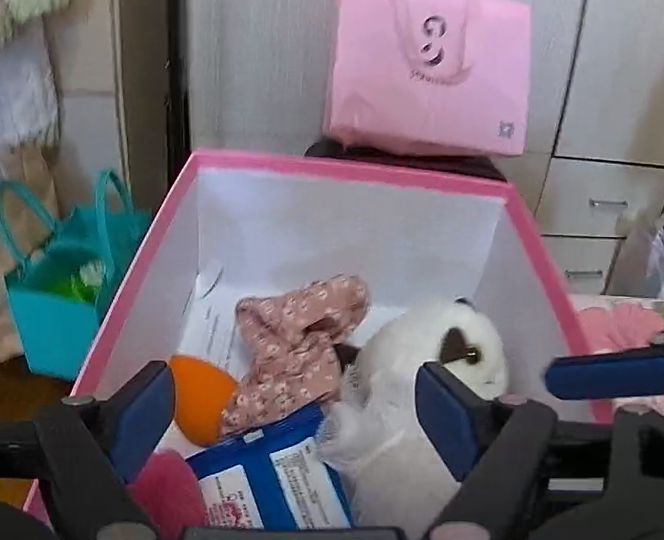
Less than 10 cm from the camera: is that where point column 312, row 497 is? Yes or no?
No.
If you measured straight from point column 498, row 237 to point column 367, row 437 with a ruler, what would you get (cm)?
Around 18.0 cm.
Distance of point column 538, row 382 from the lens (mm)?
It's about 274 mm away.
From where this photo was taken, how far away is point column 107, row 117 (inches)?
About 42.3 in from the camera.
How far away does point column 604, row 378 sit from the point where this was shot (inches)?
7.5 in, roughly.
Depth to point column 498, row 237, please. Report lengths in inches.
It's 14.0 in away.
